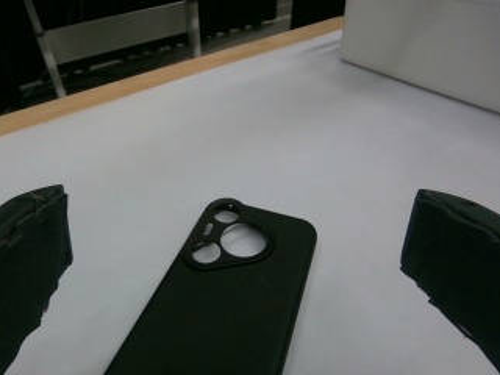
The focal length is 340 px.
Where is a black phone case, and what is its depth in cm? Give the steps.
Position in the image: (227, 305)
Endpoints: (159, 284), (294, 320)
Span in pixels = √((294 − 159)² + (320 − 284)²) = 140 px
Physical span ≈ 7.6 cm
Distance from the camera = focal length × physical span ÷ span in pixels = 340 × 7.6 ÷ 140 = 18.5 cm
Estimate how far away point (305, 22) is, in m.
1.475
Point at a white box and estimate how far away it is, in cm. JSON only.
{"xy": [444, 55], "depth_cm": 33.7}
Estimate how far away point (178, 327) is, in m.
0.174
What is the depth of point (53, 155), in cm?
31.8
